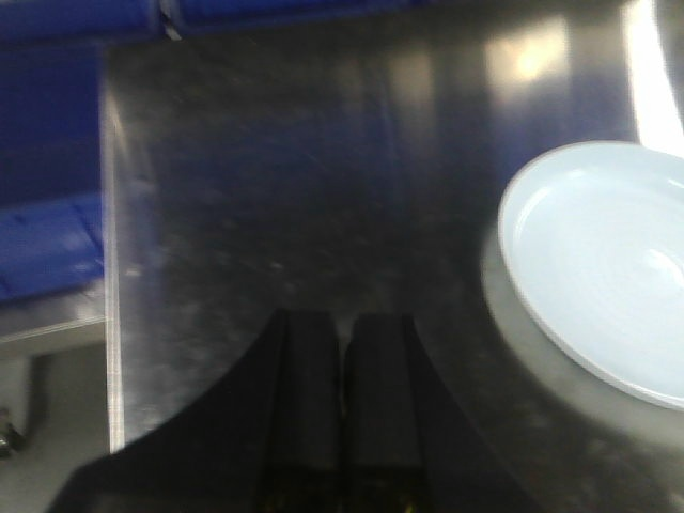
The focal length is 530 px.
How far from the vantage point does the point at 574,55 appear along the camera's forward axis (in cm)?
47.8

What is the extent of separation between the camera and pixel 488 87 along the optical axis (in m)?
0.444

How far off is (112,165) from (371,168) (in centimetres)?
18.4

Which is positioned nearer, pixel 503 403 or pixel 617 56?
pixel 503 403

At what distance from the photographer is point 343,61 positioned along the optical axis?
461 millimetres

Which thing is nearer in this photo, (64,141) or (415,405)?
(415,405)

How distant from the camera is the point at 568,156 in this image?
370mm

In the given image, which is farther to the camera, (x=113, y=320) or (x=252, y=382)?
(x=113, y=320)

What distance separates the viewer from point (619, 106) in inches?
16.92

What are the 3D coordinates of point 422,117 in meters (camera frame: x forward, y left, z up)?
(0.415, -0.074, 0.091)

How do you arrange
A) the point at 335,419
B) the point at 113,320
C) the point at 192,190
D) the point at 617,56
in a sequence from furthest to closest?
the point at 617,56, the point at 192,190, the point at 113,320, the point at 335,419

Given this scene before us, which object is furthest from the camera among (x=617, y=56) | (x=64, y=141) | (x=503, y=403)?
(x=64, y=141)

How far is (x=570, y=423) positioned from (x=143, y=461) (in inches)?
9.94

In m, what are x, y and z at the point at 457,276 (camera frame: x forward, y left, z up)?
(0.318, -0.078, -0.026)

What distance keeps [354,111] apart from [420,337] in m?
0.201

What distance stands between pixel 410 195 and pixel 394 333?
264mm

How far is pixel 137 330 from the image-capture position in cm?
29.2

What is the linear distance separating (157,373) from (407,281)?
14.9 cm

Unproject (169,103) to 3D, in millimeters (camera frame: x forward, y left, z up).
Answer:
(422, 127, 104)

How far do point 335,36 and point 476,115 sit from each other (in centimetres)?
15.8

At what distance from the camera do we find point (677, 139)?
1.327 ft

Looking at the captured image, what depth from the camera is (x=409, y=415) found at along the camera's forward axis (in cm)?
8.1

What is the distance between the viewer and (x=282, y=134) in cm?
40.0
